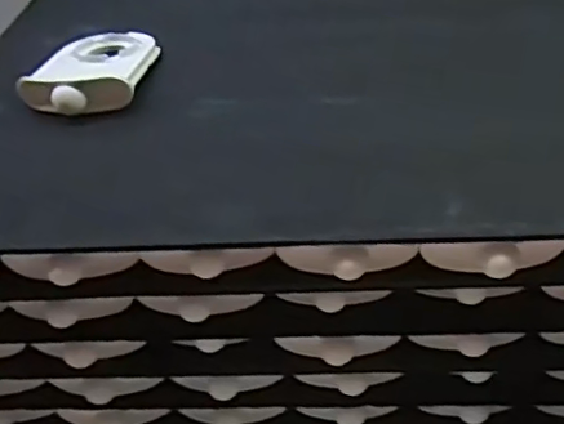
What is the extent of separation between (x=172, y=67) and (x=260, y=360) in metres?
0.173

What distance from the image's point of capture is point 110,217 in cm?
32.4

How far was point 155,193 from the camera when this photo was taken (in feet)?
1.094

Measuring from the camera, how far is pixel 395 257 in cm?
30.4

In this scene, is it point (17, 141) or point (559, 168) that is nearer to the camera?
point (559, 168)

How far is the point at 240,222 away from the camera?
306 millimetres

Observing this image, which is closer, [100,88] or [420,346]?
[420,346]

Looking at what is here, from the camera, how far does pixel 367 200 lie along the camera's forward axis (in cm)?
30.9

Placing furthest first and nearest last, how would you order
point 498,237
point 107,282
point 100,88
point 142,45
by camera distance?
point 142,45, point 100,88, point 107,282, point 498,237

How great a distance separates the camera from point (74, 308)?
13.23 inches

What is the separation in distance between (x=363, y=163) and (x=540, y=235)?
0.283 ft

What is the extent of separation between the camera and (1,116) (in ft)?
1.299

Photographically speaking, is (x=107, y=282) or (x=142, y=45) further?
(x=142, y=45)

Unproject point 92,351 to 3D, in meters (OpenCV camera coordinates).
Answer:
(-0.089, 0.065, 0.359)

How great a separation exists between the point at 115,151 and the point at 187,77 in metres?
0.067

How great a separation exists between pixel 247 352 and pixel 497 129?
0.156m

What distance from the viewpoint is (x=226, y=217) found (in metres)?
0.310

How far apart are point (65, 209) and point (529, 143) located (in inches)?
8.18

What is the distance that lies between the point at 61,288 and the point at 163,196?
2.25 inches

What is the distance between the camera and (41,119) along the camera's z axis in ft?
1.289

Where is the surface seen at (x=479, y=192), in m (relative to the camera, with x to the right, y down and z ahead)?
(0.081, -0.008, 0.302)

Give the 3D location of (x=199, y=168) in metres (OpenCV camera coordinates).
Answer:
(-0.037, -0.020, 0.341)

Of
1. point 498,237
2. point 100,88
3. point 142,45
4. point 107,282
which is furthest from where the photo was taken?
point 142,45
